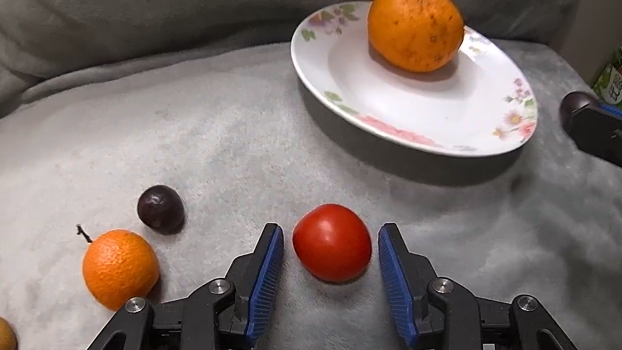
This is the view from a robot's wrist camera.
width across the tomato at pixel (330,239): 2.9 cm
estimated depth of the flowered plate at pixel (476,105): 19.4 cm
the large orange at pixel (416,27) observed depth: 17.6 cm
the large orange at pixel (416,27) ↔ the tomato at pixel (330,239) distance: 14.9 cm
